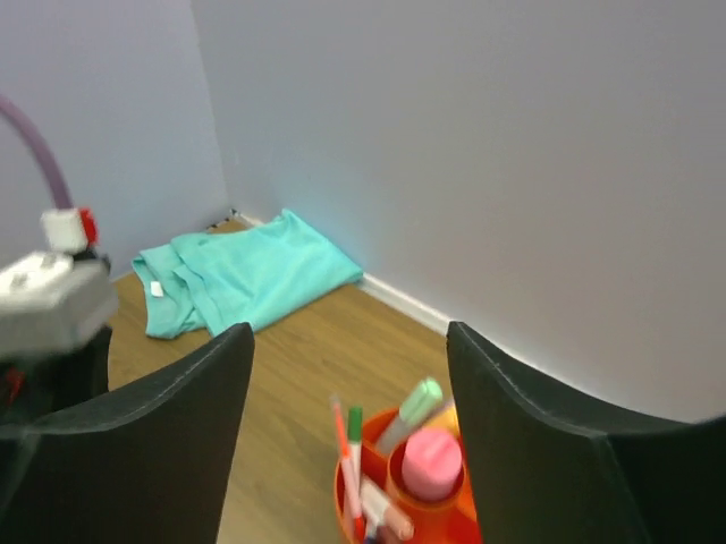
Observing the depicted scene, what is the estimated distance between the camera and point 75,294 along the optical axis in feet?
0.608

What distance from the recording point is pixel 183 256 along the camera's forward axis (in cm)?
69.1

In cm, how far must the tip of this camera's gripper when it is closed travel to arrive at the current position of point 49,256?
14.7

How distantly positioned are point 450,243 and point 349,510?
344 millimetres

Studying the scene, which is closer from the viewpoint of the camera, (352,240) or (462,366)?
(462,366)

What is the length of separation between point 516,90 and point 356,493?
0.401 metres

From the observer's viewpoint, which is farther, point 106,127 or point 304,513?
point 106,127

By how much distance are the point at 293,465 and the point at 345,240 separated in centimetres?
35.7

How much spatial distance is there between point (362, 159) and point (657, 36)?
1.150 feet

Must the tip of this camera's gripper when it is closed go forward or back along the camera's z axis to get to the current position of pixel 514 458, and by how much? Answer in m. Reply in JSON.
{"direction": "back", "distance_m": 0.068}

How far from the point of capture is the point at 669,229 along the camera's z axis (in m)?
0.409

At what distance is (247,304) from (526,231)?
0.386m

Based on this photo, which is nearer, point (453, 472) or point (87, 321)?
point (87, 321)

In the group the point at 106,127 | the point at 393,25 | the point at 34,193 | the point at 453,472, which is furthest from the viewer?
the point at 106,127

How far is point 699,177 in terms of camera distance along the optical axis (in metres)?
0.375

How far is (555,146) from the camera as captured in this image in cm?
43.8

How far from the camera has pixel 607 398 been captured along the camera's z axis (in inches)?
21.61

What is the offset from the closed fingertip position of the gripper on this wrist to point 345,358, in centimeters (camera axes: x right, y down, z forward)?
(-2.1, 9.1, 43.7)

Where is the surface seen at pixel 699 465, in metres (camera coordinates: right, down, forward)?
(0.030, 0.017, 0.040)

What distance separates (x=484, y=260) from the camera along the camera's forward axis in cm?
56.3

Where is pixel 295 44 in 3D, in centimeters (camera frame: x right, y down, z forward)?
(-9.2, -30.0, 57.8)

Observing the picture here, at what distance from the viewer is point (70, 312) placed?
184 millimetres

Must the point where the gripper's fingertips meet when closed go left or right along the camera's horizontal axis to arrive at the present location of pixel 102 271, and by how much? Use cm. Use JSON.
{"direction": "left", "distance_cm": 11.7}

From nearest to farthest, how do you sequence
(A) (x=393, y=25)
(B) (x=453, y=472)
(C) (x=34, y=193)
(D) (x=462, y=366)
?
(D) (x=462, y=366) < (B) (x=453, y=472) < (A) (x=393, y=25) < (C) (x=34, y=193)

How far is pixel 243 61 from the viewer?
2.143 ft

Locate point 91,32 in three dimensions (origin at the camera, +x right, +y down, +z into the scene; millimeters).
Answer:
(-356, -314, 570)

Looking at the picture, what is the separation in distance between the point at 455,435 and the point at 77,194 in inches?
24.21
